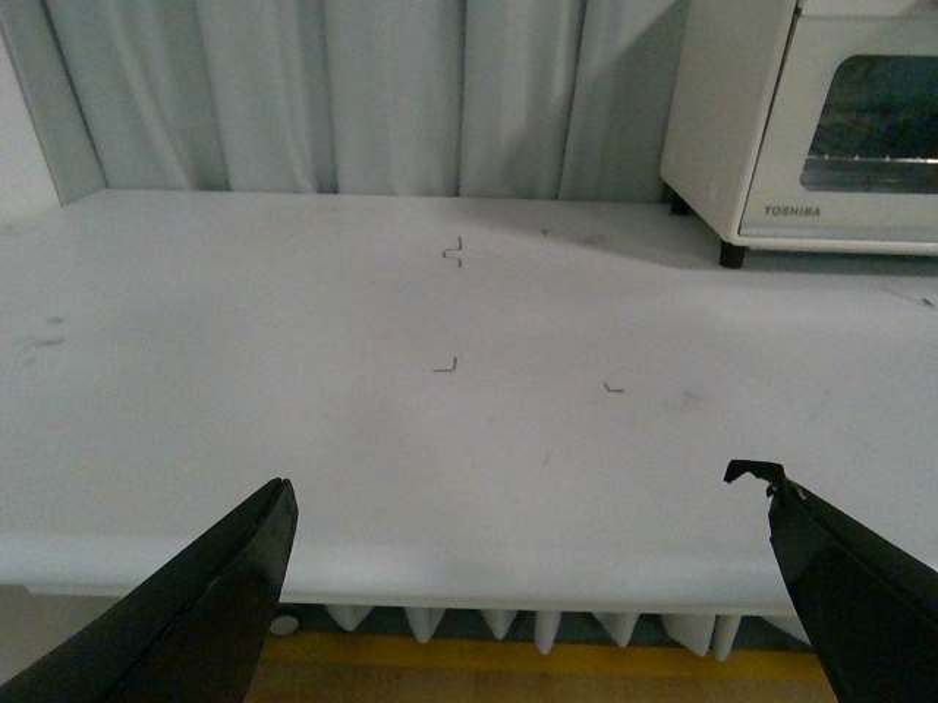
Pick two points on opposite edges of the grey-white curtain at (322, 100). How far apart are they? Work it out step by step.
Real size: about 62.4 cm
Endpoints: (79, 100), (669, 100)
Size in pixels = 669 - 79 = 590 px
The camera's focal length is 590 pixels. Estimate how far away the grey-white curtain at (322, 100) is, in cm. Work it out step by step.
Depth = focal length * real size / size in pixels = 590 * 62.4 / 590 = 62.4 cm
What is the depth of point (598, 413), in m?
0.338
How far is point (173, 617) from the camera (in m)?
0.067
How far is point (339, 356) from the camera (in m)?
0.388
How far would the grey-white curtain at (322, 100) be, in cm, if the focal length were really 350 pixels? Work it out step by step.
Depth = focal length * real size / size in pixels = 350 * 62.4 / 590 = 37.0 cm
